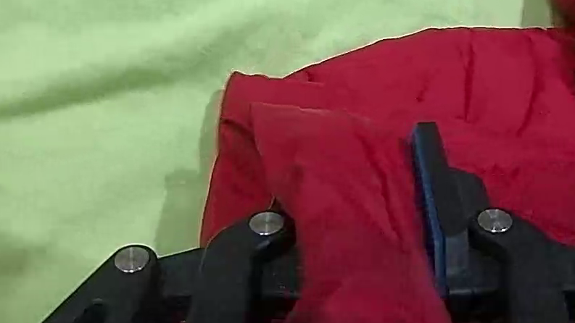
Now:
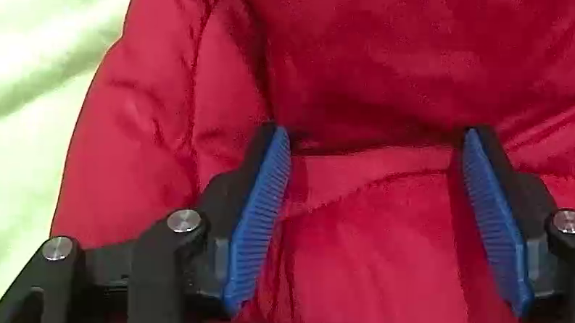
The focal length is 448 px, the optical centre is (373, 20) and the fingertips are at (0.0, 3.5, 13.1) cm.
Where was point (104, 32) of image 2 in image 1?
[166, 55]
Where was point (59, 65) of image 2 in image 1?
[109, 76]
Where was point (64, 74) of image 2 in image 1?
[113, 88]
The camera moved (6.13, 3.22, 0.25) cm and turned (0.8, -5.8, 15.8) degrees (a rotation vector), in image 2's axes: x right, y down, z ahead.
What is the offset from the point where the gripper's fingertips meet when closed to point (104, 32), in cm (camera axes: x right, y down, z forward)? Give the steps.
In image 1: (166, 55)
Lens distortion: too large to triangulate
Depth ≈ 17.6 cm
Right of the camera ≈ -12.2 cm
Down from the camera ≈ 0.6 cm
From the fingertips = (right, down, depth) − fingertips = (-12.2, 0.6, 17.6) − (0.0, 3.5, 13.1) = (-12.2, -2.9, 4.5) cm
Between the fingers? no
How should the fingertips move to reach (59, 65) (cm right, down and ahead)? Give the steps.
In image 1: (109, 76)
Lens distortion: too large to triangulate
Depth ≈ 16.6 cm
Right of the camera ≈ -14.3 cm
Down from the camera ≈ 2.1 cm
From the fingertips = (right, down, depth) − fingertips = (-14.3, 2.1, 16.6) − (0.0, 3.5, 13.1) = (-14.3, -1.4, 3.5) cm
Between the fingers? no
